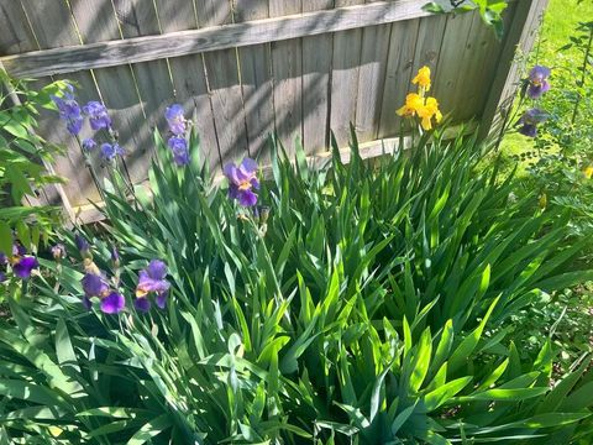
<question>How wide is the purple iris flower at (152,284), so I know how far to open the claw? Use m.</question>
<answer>About 0.09 metres</answer>
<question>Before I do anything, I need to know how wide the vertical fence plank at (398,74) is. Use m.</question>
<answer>About 0.13 metres</answer>
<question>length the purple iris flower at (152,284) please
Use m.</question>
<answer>About 0.15 metres</answer>
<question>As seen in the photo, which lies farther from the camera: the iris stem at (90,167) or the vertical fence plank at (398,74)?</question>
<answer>The vertical fence plank</answer>
